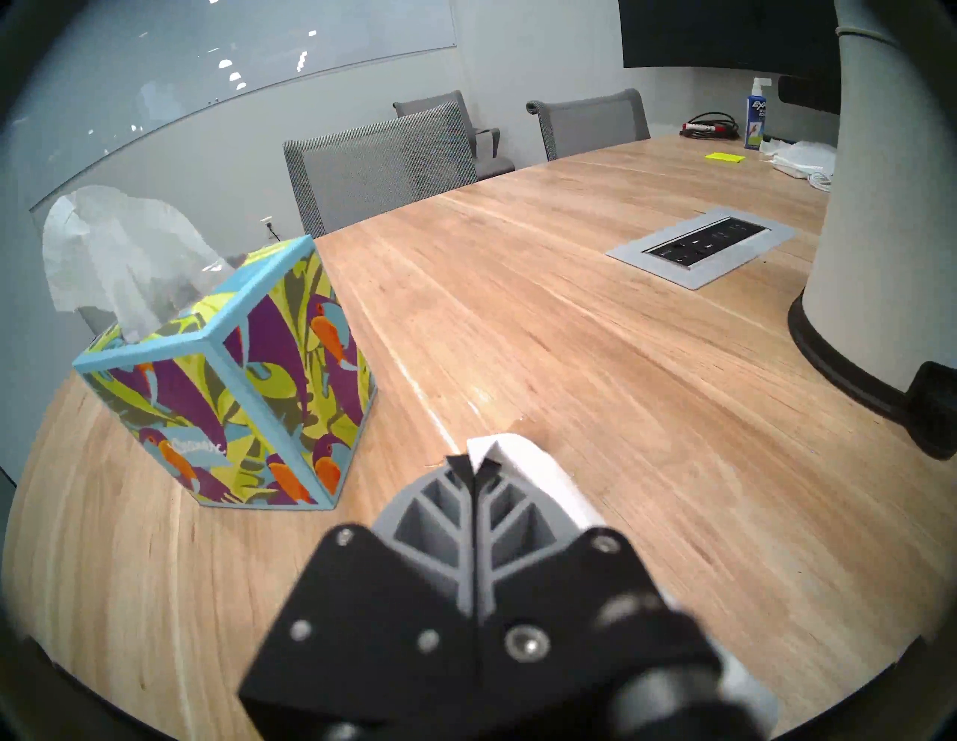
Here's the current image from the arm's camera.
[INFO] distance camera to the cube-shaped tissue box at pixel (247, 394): 0.154 m
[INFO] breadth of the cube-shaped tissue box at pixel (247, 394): 0.144 m
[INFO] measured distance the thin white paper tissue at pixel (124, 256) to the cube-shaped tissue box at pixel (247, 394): 0.098 m
